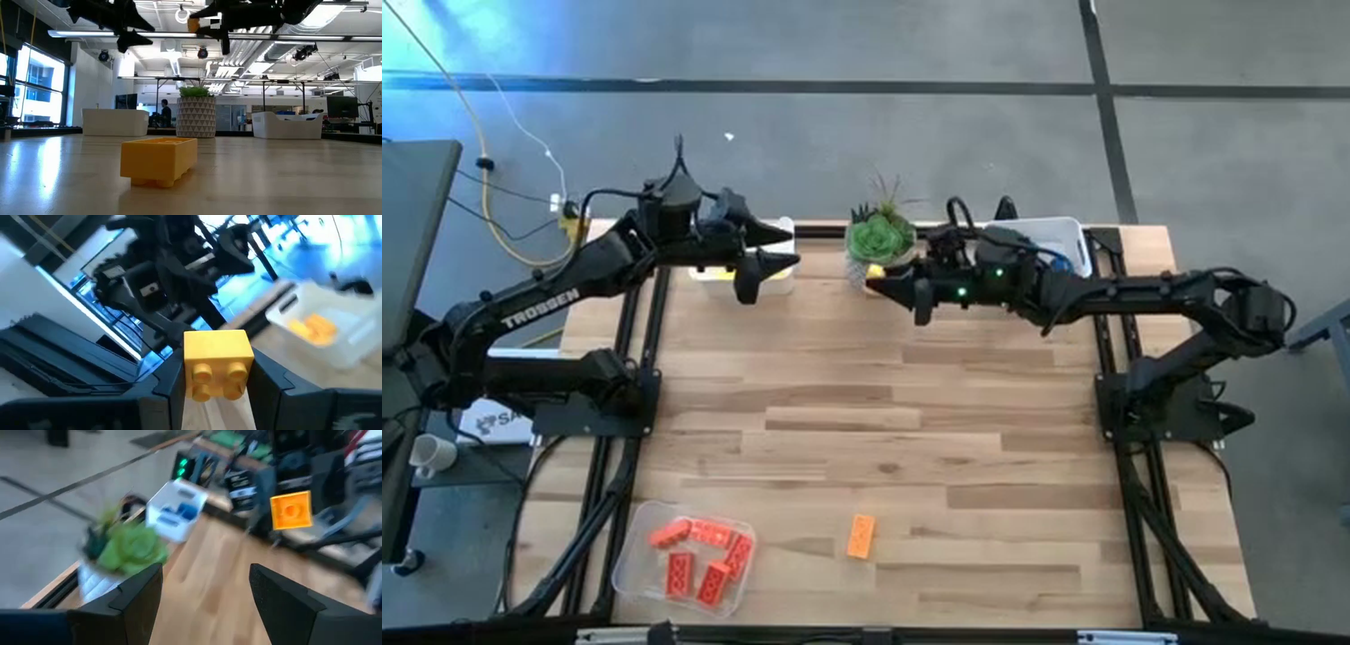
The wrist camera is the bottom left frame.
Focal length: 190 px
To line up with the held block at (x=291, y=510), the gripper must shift right.
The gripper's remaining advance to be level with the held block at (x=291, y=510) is 4 in.
